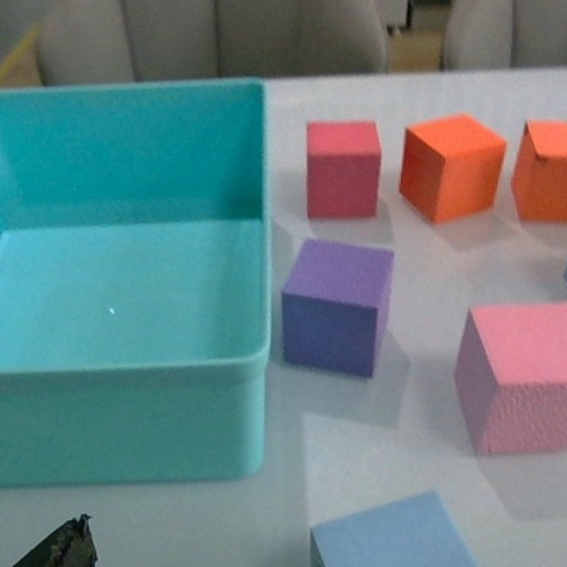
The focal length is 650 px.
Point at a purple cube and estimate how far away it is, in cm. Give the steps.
Pixel: (337, 285)
Endpoints: (326, 367), (343, 244)
Size in pixels = sqrt((343 - 326)^2 + (367 - 244)^2) = 124 px
True size ≈ 7.7 cm
Distance = focal length * true size / size in pixels = 650 * 7.7 / 124 = 40.4 cm
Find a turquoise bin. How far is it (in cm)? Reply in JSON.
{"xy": [44, 313], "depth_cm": 46.4}
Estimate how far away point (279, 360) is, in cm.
42.5
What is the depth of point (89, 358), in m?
0.430
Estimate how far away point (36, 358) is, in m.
0.431
